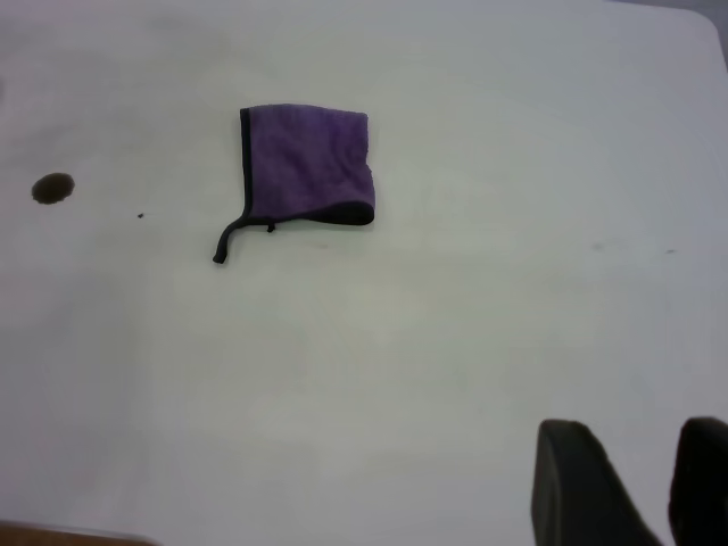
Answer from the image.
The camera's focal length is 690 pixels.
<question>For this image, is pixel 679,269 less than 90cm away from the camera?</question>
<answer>yes</answer>
